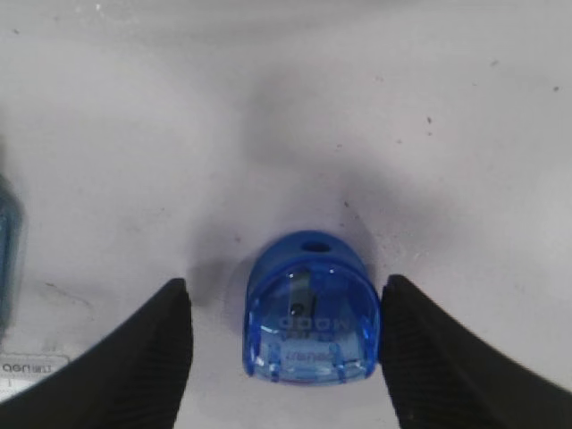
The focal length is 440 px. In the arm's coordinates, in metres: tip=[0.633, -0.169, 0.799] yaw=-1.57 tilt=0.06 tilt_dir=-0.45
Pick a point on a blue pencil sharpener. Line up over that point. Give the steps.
Blue pencil sharpener: pixel (311, 319)
Spot straight below the gripper: (283, 289)
Error right in the picture ~ 0.006 m
Error up in the picture ~ -0.003 m
Picture right, in the arm's axes = (cos(yaw), sin(yaw)) = (cos(-1.57), sin(-1.57)) = (0.001, -1.000)
Picture up, in the arm's axes = (-sin(yaw), cos(yaw)) = (1.000, 0.001)
Move = error right * picture right + error up * picture up = 0.006 * (0.001, -1.000) + (-0.003) * (1.000, 0.001) = (-0.003, -0.006) m
New position = tip + move = (0.633, -0.169) + (-0.003, -0.006) = (0.630, -0.175) m
Distance to move = sqrt((-0.003)**2 + (-0.006)**2) = 0.007 m
Lined up already (within 0.02 m)? 0.007 < 0.02, so yes
